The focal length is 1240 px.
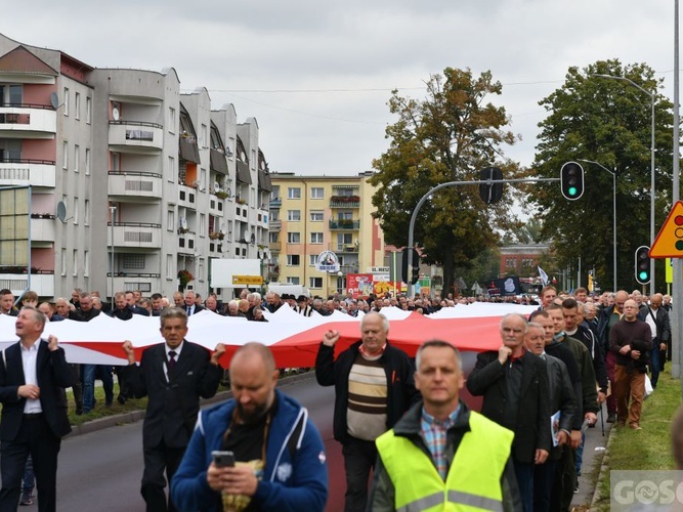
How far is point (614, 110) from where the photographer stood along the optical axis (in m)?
70.6

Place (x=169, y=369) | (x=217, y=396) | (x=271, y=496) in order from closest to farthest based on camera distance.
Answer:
(x=271, y=496)
(x=169, y=369)
(x=217, y=396)

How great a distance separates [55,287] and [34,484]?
1898 inches

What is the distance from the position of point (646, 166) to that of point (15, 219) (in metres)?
47.7

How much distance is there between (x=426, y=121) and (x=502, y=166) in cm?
480

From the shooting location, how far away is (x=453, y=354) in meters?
5.14

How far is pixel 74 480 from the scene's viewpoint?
14.1 m

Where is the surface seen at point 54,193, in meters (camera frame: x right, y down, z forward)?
(-13.98, -3.07, 60.57)

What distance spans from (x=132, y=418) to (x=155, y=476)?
11868 mm

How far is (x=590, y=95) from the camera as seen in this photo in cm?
7041

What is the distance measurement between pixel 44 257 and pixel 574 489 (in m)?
52.0

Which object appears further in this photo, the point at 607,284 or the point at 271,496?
the point at 607,284

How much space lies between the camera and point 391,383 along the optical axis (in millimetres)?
9309

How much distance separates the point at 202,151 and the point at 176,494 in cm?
7352

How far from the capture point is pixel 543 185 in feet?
228

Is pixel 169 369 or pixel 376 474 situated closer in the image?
pixel 376 474

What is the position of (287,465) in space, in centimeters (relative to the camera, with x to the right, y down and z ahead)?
(-22, 84, 496)

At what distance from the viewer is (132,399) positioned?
2265 cm

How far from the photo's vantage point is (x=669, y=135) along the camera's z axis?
68.8 m

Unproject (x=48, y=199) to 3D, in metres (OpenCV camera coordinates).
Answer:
(-14.28, -2.77, 60.57)

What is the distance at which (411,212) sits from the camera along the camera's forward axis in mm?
68461

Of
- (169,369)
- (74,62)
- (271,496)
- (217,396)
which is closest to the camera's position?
(271,496)

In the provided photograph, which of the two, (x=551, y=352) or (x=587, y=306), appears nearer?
(x=551, y=352)
